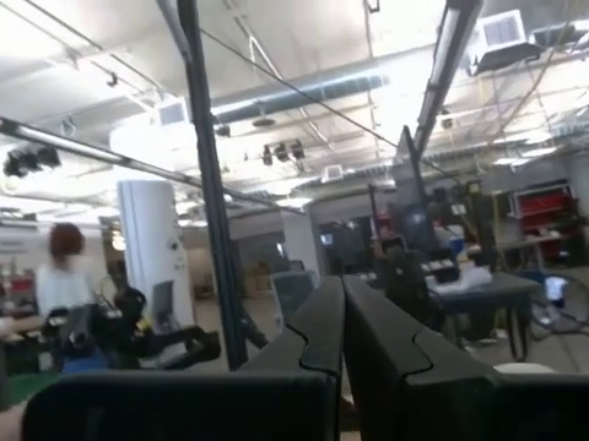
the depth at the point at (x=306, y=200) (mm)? about 4876 millimetres
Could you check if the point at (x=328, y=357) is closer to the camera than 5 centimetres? no
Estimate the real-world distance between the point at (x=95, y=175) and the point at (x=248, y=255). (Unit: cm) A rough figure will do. about 219 centimetres
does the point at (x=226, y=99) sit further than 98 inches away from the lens yes
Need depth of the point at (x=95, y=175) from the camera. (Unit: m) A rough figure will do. about 5.04 metres
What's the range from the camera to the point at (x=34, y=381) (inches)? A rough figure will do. about 144 inches
